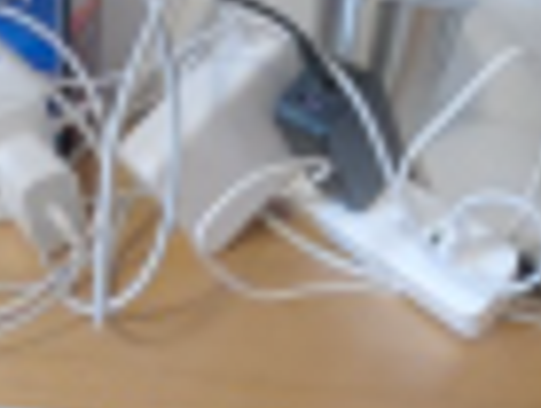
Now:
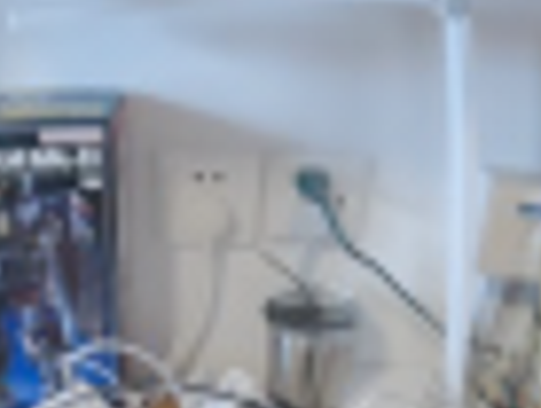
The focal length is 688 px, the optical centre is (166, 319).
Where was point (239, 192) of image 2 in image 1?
out of view
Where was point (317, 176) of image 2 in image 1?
out of view
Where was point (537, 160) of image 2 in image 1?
out of view
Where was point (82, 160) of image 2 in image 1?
out of view
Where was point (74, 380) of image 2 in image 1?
out of view
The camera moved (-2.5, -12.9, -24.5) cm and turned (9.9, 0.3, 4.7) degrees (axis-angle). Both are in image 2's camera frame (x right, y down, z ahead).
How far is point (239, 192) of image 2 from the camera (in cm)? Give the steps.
In image 1: out of view, so can't triangulate
Depth ≈ 58.2 cm
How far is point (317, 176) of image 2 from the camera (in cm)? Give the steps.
In image 1: out of view, so can't triangulate
Depth ≈ 56.5 cm
